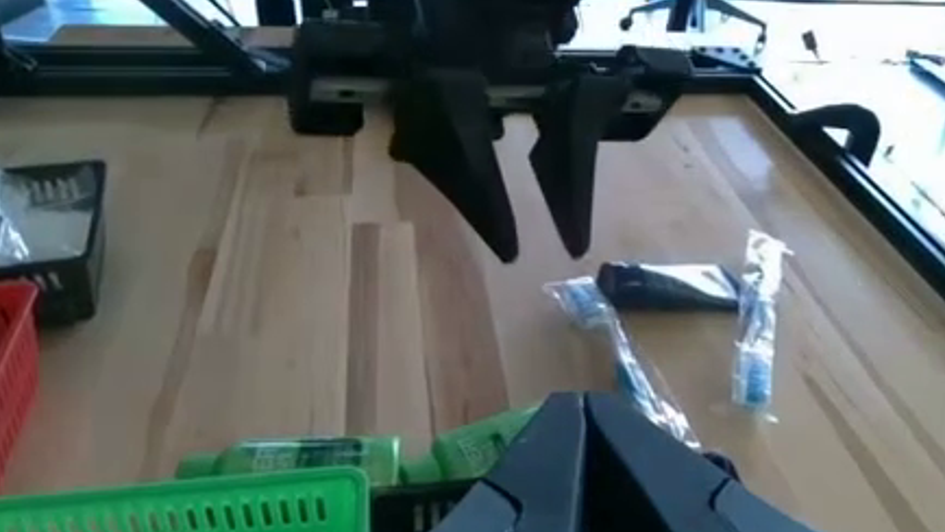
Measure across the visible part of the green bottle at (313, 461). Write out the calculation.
Actual size ≈ 9.6 cm
Opposite edges: (181, 461), (397, 461)
Size in pixels = 397 - 181 = 216 px
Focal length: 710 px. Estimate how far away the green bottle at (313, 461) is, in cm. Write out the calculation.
Distance = focal length · actual size / size in pixels = 710 · 9.6 / 216 = 31.6 cm
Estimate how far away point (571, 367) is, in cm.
40.9
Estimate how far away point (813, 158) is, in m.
0.637
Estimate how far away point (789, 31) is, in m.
3.404
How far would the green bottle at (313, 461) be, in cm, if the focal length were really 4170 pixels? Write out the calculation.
Distance = focal length · actual size / size in pixels = 4170 · 9.6 / 216 = 185.3 cm
